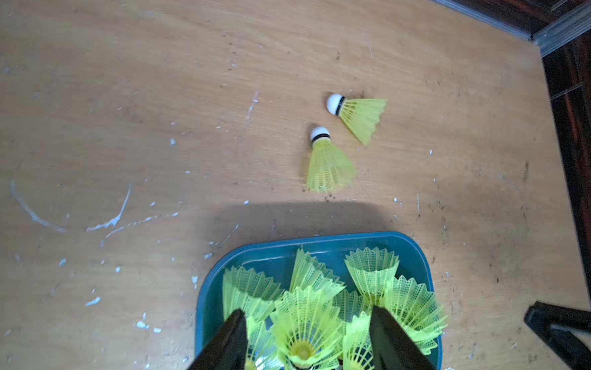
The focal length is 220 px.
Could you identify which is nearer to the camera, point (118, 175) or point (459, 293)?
point (118, 175)

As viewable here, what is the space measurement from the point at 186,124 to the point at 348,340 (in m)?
0.282

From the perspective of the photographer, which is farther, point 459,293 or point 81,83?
point 459,293

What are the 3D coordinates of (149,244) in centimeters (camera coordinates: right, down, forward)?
(-15.6, 6.0, 24.5)

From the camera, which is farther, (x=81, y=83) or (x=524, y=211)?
(x=524, y=211)

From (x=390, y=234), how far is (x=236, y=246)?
0.177 meters

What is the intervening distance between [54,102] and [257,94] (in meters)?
0.216

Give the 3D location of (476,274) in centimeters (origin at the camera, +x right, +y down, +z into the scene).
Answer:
(28.9, 13.4, 34.5)

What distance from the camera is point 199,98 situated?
28.9 centimetres

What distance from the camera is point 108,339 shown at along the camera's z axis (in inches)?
8.71

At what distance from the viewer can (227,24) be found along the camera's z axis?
318 millimetres

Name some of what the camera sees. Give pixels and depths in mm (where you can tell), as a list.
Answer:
- crowded storage box [324,241]
- table [114,92]: 266 mm

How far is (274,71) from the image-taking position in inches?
12.71

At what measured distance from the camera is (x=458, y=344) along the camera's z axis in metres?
0.314

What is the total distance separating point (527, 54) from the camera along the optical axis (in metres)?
0.499

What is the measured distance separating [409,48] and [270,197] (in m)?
0.358

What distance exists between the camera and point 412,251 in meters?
0.249

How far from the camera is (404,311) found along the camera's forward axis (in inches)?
9.23
